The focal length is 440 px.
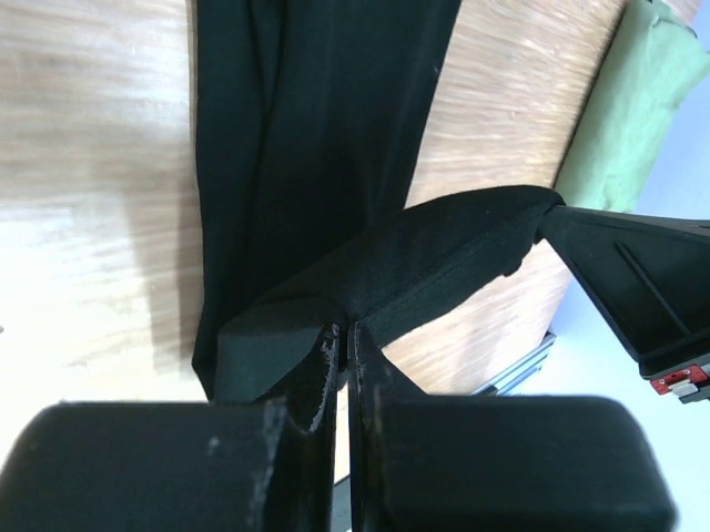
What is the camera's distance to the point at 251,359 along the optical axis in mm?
185

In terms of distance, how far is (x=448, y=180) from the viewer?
32.7 centimetres

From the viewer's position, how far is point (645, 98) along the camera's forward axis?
430mm

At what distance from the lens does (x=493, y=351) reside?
0.59m

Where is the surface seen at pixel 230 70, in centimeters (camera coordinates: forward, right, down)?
(17.5, -5.1, -8.0)

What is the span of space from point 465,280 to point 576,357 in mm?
699

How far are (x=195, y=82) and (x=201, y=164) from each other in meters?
0.03

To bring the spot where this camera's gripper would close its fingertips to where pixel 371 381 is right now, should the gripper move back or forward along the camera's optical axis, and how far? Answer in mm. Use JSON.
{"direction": "back", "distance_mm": 62}

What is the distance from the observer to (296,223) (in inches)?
9.09

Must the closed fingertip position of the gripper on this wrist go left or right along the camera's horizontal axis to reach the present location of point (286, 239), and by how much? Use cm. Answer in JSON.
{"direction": "left", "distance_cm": 3.3}

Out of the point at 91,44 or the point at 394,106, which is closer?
the point at 91,44

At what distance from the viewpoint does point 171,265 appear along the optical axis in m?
0.20

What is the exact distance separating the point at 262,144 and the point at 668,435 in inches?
30.81

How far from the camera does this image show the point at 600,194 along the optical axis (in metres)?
0.48

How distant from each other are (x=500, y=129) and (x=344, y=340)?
28.1 cm

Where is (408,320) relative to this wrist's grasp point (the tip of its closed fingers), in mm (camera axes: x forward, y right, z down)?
(22, 24, 2)

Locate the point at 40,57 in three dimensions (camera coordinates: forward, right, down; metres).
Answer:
(0.137, -0.101, -0.067)

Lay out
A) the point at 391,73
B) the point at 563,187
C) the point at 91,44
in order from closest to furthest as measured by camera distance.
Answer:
the point at 91,44
the point at 391,73
the point at 563,187

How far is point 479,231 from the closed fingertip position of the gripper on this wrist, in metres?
0.08

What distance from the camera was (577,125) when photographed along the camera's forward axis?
43.6 cm

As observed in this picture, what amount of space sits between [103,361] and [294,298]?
10.7 cm

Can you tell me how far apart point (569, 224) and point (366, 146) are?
0.370 ft

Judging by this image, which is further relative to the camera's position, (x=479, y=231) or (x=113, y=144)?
(x=479, y=231)

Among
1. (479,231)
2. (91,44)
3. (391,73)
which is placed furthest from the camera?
(391,73)

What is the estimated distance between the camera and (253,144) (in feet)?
0.64

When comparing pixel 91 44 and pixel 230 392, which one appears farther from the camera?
pixel 230 392

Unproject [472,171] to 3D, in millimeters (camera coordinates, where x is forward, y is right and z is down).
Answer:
(343, 92, -77)
